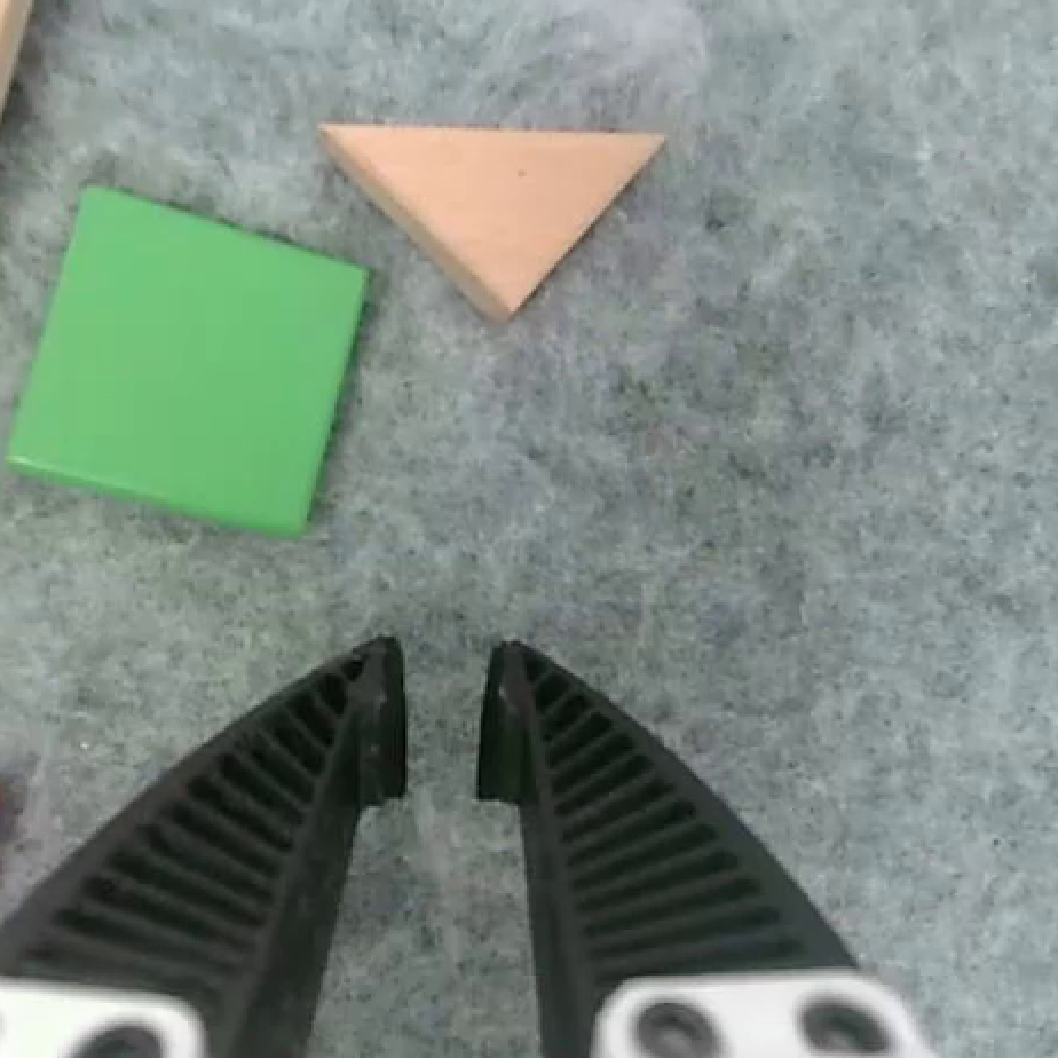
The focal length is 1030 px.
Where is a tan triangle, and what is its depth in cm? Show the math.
Location: (498, 202)
Opposite edges: (484, 311), (491, 128)
Size in the image = √((491 - 484)² + (311 - 128)²) = 183 px
Actual size ≈ 2.3 cm
Distance from the camera = focal length · actual size / size in the image = 1030 · 2.3 / 183 = 12.9 cm
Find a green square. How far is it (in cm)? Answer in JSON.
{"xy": [191, 360], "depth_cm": 12.0}
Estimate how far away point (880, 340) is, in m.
0.155
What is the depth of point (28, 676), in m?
0.122
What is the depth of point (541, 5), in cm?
14.3
